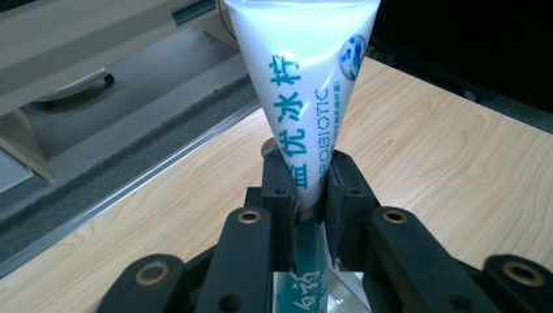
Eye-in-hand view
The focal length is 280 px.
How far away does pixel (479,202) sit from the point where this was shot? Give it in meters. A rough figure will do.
0.30 m
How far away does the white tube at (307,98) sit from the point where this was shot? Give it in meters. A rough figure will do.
0.08 m
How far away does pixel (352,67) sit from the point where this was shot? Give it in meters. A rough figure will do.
0.07 m
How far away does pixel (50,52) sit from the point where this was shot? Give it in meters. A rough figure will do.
1.02 m
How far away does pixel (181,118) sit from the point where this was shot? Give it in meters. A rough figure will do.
1.41 m
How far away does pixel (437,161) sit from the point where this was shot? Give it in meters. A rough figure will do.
0.34 m
